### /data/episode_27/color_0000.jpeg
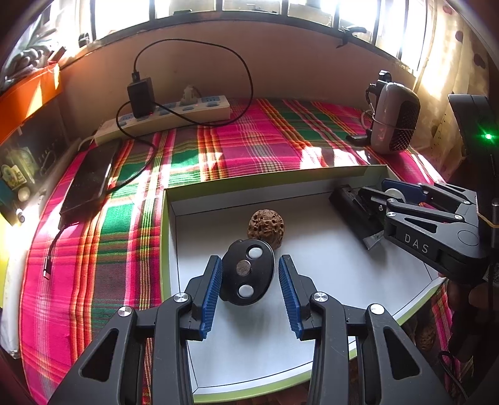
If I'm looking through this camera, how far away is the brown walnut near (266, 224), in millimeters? 133 mm.
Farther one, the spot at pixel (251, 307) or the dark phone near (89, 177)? The dark phone near (89, 177).
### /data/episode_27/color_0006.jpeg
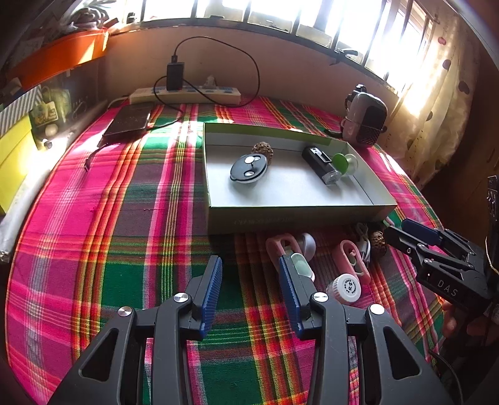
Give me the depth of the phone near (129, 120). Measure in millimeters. 252 mm.
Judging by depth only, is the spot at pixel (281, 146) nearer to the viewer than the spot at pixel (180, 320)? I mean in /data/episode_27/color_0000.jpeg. No.
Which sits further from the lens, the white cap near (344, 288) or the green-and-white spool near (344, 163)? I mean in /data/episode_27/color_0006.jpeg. The green-and-white spool.
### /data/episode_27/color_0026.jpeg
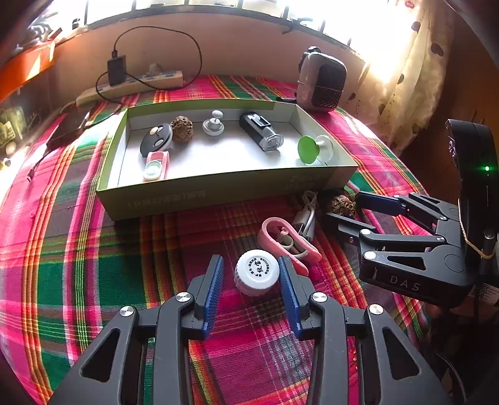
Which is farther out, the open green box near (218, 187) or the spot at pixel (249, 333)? The open green box near (218, 187).
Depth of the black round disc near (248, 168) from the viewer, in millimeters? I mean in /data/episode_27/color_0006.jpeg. 204 mm.
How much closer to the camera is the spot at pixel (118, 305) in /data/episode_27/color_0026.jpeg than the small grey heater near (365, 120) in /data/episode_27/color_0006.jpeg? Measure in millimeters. 227 mm.
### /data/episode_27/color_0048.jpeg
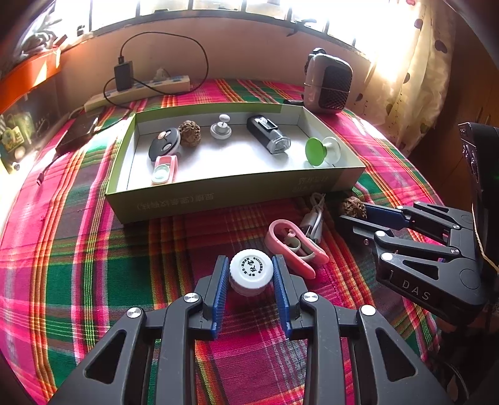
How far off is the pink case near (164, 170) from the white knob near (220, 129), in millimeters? 96 mm.
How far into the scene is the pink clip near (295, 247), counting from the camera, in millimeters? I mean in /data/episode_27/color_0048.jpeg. 134 mm.
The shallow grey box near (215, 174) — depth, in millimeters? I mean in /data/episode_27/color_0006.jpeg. 211 mm.
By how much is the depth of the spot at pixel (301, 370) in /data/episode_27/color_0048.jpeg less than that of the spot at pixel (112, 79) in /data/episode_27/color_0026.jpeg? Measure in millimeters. 171 mm.
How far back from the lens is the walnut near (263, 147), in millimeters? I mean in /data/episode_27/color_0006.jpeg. 220 mm.
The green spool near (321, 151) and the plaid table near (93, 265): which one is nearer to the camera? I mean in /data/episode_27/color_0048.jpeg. The plaid table.
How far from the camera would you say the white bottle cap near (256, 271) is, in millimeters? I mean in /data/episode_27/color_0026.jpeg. 107 mm.
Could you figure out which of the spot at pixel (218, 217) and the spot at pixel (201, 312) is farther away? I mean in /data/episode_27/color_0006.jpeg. The spot at pixel (218, 217).
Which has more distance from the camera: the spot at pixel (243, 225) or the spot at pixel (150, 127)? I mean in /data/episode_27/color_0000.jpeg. The spot at pixel (150, 127).
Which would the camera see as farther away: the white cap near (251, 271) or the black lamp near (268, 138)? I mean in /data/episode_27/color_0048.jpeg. The black lamp.
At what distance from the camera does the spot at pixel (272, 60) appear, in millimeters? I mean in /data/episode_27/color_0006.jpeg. 410 mm.
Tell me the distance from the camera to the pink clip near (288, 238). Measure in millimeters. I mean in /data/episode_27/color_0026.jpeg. 136 mm.
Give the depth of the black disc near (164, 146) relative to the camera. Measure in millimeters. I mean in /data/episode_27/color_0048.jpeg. 174 mm.
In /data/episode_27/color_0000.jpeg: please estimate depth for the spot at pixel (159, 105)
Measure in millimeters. 272 mm.
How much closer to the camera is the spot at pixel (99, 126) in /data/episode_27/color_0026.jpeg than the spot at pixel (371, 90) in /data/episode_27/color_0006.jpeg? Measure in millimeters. 292 mm.
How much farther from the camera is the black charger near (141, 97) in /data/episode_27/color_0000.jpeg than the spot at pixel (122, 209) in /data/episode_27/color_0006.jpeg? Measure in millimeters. 86 mm.
